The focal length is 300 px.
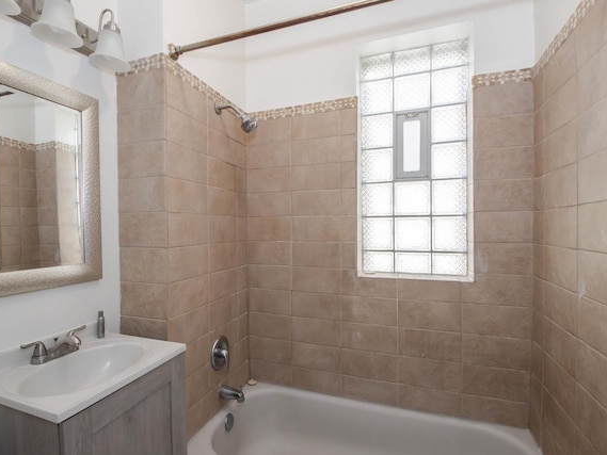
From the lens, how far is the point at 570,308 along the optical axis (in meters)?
1.14

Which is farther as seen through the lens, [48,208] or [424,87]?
[424,87]

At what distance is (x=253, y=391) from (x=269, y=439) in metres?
0.29

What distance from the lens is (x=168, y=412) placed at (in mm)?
1102

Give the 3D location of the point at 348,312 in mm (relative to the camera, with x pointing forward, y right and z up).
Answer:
(1762, 265, -506)

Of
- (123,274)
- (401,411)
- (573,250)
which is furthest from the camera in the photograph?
(401,411)

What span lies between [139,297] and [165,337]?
0.23 metres

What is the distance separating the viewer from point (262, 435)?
180 cm

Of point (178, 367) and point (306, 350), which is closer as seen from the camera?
point (178, 367)

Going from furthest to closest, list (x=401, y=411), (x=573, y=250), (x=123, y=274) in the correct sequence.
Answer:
(x=401, y=411) > (x=123, y=274) > (x=573, y=250)

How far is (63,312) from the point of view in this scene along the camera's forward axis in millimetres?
1172

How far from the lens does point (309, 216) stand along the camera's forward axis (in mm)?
1822

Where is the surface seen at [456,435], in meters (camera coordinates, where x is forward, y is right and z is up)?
(1.57, 0.80, -1.10)

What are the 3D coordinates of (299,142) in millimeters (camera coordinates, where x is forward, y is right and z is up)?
(1835, -27, 528)

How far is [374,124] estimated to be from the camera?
6.15 ft

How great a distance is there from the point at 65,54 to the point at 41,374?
1211 mm

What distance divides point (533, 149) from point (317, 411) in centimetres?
186

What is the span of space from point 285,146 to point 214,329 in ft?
3.79

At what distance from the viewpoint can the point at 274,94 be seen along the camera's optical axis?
1.90 meters

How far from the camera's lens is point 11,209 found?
3.36 ft

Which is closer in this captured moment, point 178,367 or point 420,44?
point 178,367

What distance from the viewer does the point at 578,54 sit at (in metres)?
1.09

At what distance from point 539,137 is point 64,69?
2091 mm
